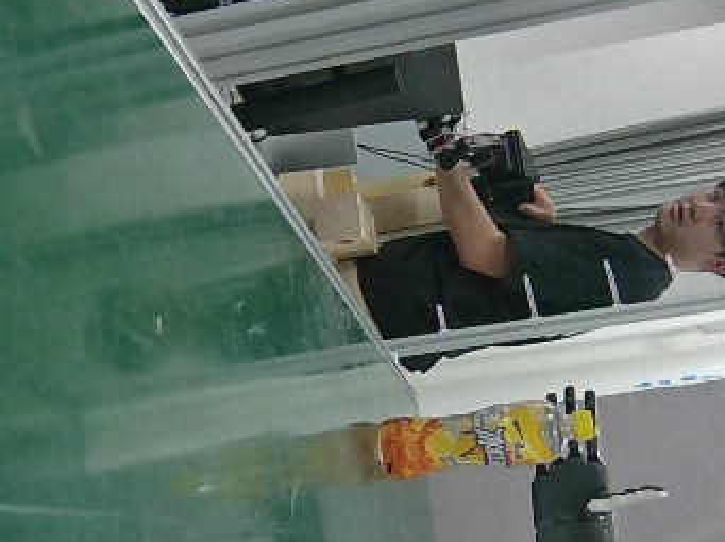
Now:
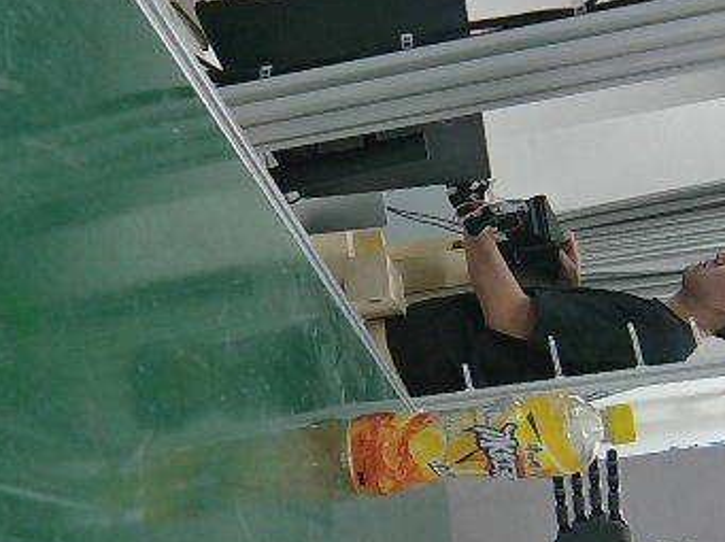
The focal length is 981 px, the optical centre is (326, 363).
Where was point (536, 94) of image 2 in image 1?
[518, 20]
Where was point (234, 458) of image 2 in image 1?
[199, 424]
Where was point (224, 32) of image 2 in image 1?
out of view
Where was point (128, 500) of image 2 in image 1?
[75, 486]
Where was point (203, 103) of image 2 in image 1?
[154, 30]
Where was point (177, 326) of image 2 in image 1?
[130, 283]
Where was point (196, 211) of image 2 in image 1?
[149, 152]
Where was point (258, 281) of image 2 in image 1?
[221, 228]
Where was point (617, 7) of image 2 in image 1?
out of view
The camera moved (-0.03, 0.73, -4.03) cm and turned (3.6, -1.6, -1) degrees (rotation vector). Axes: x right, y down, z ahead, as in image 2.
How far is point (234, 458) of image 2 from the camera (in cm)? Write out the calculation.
Match in image 1: (199, 424)
Lens distortion: small
With the camera's turn undone = (199, 424) rotated by (-3.6, 1.6, 1) degrees = (225, 484)
Parallax in y = 484 - 458 = 26 px
Pixels from centre = 484 - 363 = 121 px
Depth = (focal length * move down - pixels from centre * move ahead) / parallax = (981 * 0.73 - 121 * (-4.03)) / 26 = (716.13 - (-487.63)) / 26 = 1203.76 / 26 = 46.3 cm
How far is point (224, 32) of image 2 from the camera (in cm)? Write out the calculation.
Match in image 1: out of view, so can't triangulate
Estimated depth: about 125.3 cm
